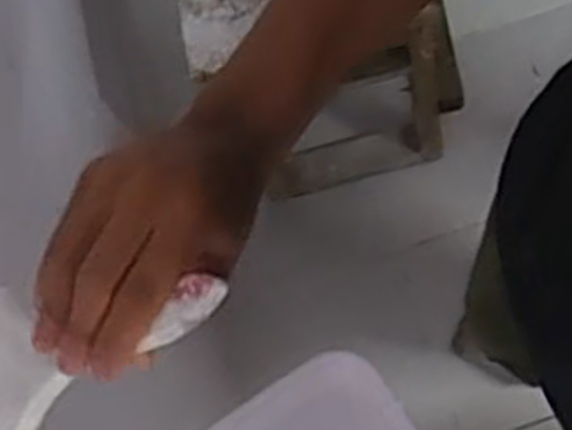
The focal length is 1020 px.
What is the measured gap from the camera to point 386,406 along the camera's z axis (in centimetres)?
51.2

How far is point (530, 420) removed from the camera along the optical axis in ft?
4.62

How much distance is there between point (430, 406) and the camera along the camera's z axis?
1409mm

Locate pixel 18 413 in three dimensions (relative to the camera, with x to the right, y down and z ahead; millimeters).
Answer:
(-120, 89, 485)

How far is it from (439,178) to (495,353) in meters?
0.29

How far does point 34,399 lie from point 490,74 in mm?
1204

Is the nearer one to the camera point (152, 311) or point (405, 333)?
point (152, 311)

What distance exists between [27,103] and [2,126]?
0.04 meters

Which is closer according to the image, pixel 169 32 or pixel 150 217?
pixel 150 217

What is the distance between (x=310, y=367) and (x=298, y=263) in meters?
0.96

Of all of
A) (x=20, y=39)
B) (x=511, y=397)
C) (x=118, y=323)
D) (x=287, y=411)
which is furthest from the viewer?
(x=511, y=397)

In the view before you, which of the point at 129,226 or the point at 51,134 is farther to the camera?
the point at 51,134

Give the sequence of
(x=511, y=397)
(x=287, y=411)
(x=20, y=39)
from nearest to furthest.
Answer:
(x=287, y=411) → (x=20, y=39) → (x=511, y=397)

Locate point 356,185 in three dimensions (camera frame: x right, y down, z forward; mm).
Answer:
(104, -43, 1510)

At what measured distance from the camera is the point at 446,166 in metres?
1.51

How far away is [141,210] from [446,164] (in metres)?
1.09

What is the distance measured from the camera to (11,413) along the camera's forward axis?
488mm

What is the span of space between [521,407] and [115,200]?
3.481 ft

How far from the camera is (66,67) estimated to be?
1.12 metres

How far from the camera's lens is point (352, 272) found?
146.3 centimetres

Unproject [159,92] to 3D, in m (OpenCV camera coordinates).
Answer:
(-0.191, -0.185, 1.557)

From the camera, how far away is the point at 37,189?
3.691 feet

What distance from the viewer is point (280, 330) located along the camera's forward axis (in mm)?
1438
